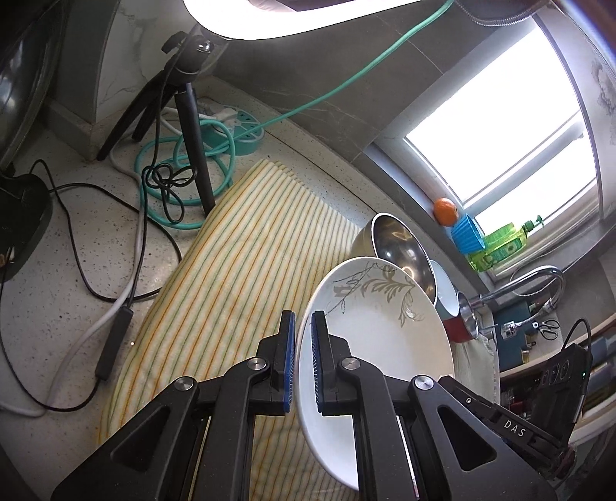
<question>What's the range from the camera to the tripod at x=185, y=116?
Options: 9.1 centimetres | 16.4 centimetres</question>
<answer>16.4 centimetres</answer>
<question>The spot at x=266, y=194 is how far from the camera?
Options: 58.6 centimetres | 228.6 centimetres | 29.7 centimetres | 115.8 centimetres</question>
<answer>29.7 centimetres</answer>
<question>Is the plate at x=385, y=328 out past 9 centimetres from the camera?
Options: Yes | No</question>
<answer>Yes</answer>
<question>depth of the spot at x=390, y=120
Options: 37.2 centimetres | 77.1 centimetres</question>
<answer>37.2 centimetres</answer>
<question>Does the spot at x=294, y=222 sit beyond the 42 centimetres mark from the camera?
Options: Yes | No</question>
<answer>No</answer>
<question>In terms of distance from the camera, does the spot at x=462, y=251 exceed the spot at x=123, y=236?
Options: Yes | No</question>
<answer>Yes</answer>
